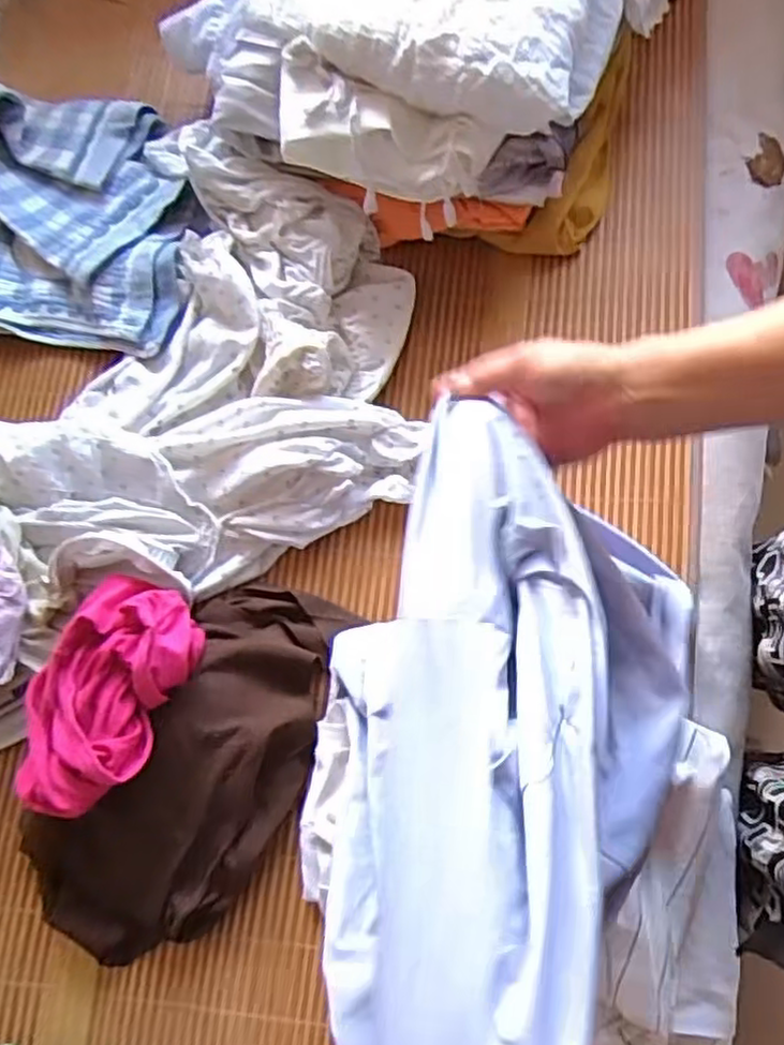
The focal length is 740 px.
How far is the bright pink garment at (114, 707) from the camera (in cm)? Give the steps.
Edge pixels: (157, 588), (41, 815)
Physical span ≈ 19.6 cm
Span in the image = √((157 − 41)² + (815 − 588)²) = 255 px
Distance = focal length × physical span / span in the image = 740 × 19.6 / 255 = 56.9 cm
